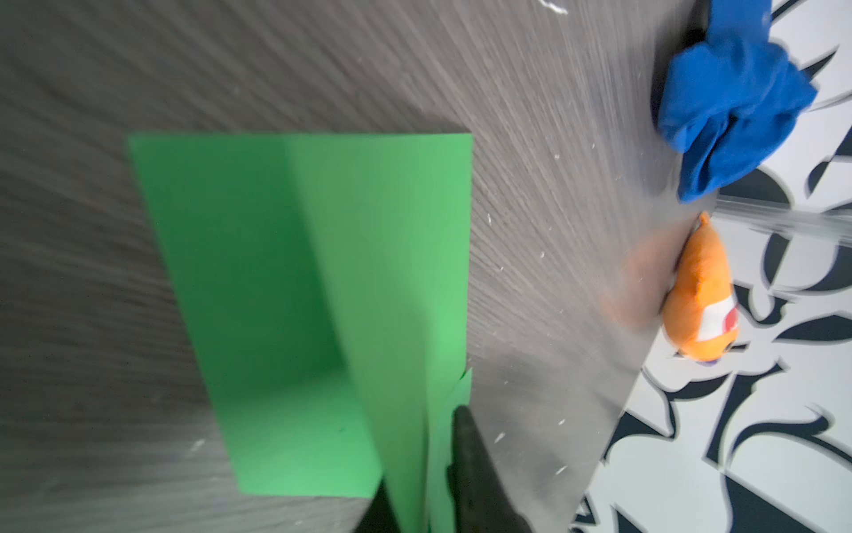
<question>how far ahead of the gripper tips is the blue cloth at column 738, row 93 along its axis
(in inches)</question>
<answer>5.7 in</answer>
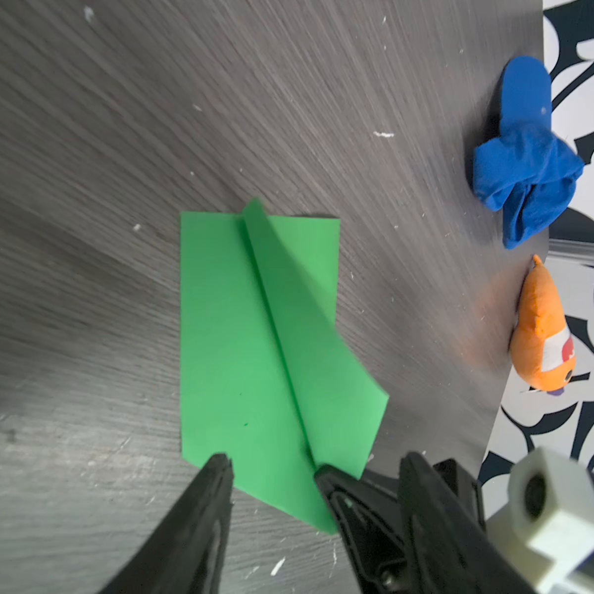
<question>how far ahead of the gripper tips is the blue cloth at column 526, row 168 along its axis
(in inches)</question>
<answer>9.2 in</answer>
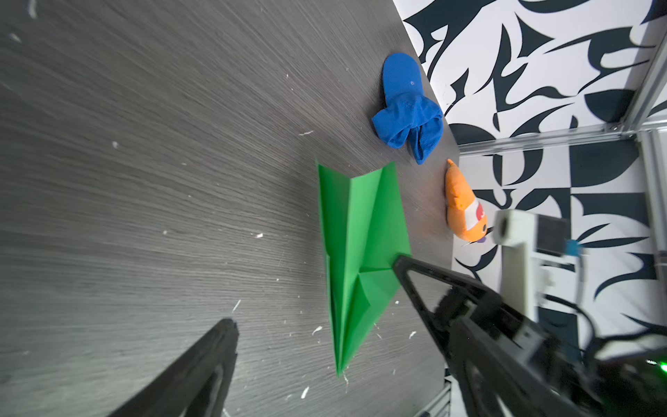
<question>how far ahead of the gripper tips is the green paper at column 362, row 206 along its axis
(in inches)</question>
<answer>5.2 in</answer>
